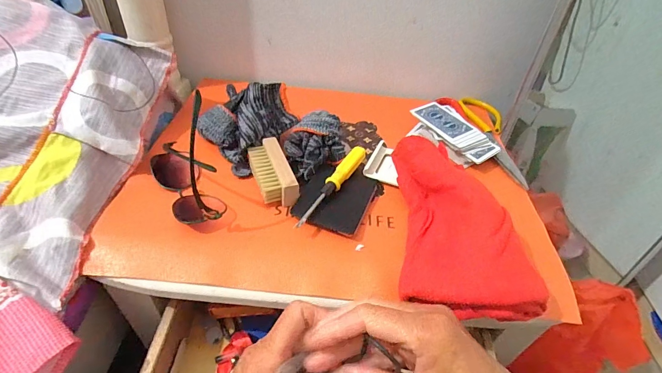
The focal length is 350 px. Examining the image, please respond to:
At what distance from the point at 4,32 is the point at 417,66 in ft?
1.840

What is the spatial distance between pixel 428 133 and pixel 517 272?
273 mm

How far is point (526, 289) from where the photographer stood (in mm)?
308

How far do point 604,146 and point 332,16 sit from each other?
36.30 inches

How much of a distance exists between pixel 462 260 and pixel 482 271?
18mm

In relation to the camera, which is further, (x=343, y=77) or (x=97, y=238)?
(x=343, y=77)

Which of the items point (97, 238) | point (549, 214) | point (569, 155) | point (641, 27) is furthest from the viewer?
point (569, 155)

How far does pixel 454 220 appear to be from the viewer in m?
0.356

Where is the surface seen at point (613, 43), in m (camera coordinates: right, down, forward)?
(0.826, -0.417, 1.024)

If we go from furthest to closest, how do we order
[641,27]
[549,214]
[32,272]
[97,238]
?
[641,27], [549,214], [97,238], [32,272]

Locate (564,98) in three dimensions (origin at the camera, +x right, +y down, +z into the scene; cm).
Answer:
(79.7, -29.9, 119.6)

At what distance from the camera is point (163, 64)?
19.04 inches

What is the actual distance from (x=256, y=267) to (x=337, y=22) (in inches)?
16.46

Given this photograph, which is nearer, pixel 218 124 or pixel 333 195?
pixel 333 195

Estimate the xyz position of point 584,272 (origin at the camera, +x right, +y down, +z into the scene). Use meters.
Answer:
(0.750, 0.255, 1.033)

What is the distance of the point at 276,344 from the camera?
0.777ft

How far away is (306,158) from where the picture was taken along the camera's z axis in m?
0.436

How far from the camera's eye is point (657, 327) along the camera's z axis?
31.64 inches

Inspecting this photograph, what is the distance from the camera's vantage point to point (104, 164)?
0.397 meters

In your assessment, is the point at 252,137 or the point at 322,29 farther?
the point at 322,29

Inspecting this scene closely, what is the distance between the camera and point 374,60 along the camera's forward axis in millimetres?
598

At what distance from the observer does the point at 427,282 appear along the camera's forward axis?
1.038ft

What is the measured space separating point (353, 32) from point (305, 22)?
0.079 metres
